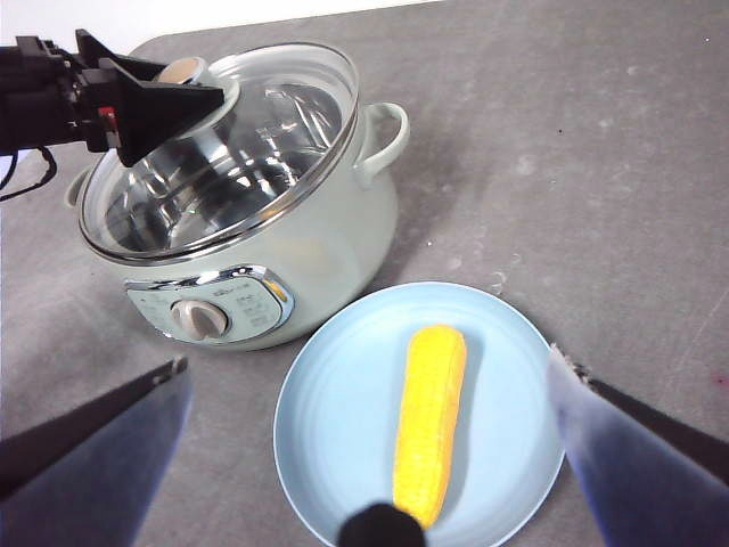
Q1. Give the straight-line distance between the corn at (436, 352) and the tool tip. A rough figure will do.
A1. Around 22 cm.

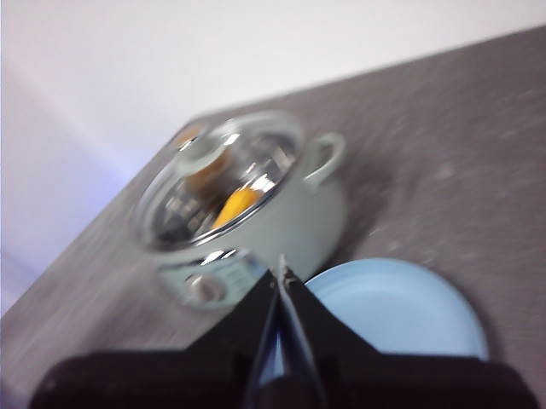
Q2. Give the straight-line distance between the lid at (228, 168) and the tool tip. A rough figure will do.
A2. Around 43 cm.

